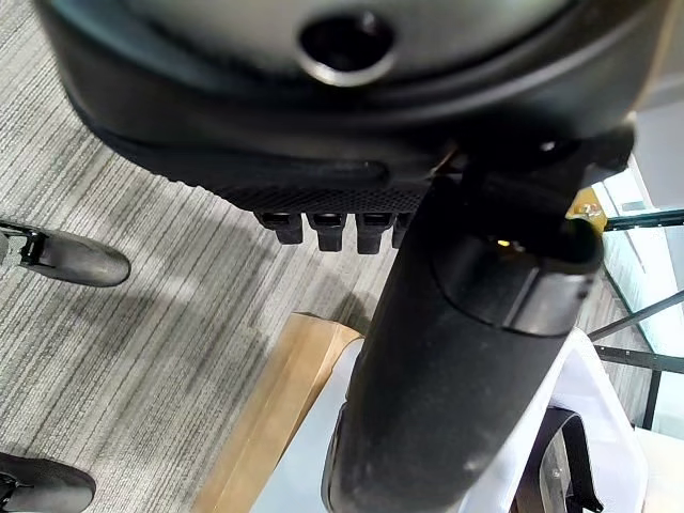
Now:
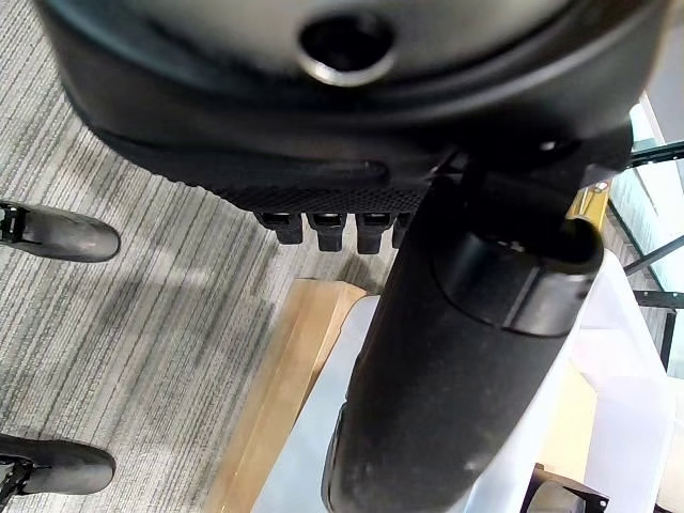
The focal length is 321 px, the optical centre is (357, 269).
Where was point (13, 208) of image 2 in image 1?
[34, 233]
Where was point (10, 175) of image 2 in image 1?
[34, 201]
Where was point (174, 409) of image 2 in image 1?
[160, 436]
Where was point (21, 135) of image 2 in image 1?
[50, 164]
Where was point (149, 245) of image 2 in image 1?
[156, 274]
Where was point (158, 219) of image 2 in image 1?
[169, 250]
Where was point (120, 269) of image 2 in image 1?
[126, 295]
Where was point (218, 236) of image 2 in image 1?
[223, 269]
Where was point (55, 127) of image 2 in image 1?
[82, 160]
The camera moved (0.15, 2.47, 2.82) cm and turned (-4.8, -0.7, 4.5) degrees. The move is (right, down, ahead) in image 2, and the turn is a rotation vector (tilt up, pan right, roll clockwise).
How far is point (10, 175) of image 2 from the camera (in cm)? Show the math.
In image 1: (34, 201)
Lens distortion: too large to triangulate
Estimated depth ≈ 39.4 cm
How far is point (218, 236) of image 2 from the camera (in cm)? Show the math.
In image 1: (223, 269)
Lens distortion: small
Without the rotation = (223, 269) rotated by (4.8, 0.7, -4.5) degrees = (227, 252)
Shift in y = 252 − 236 = 16 px
Pixels from centre = 252 − 269 = -17 px
Depth = (focal length × move down − pixels from centre × move ahead) ÷ shift = (321 × 2.47 − (-17) × 2.82) ÷ 16 = (792.87 − (-47.94)) ÷ 16 = 840.81 ÷ 16 = 52.6 cm
